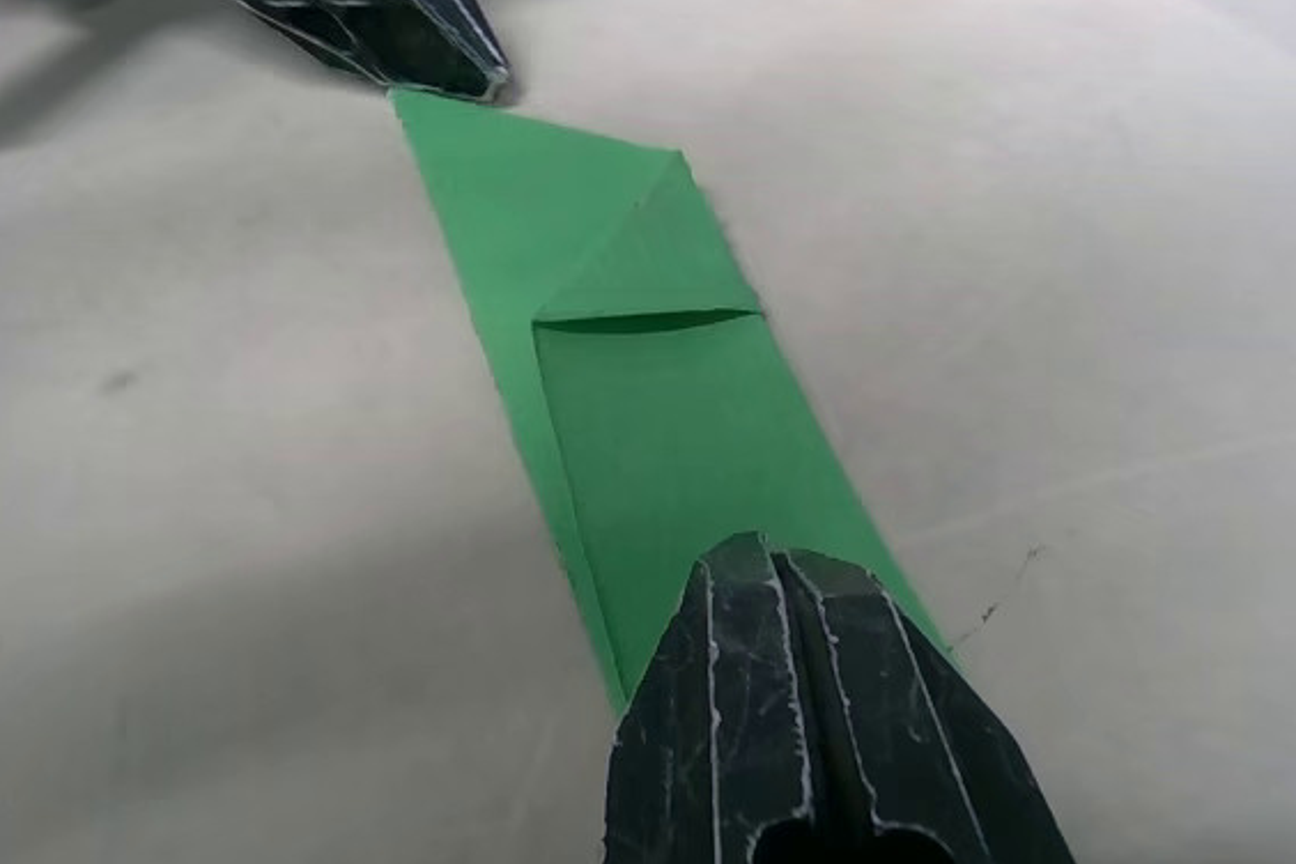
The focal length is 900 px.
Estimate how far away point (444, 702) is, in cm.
9.2
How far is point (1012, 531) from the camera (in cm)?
10.6
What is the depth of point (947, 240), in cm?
13.5
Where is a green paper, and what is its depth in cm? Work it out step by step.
Position in the image: (665, 433)
Endpoints: (511, 423), (767, 327)
Size in pixels = √((767 - 511)² + (423 - 327)²) = 273 px
True size ≈ 3.7 cm
Depth = focal length × true size / size in pixels = 900 × 3.7 / 273 = 12.2 cm
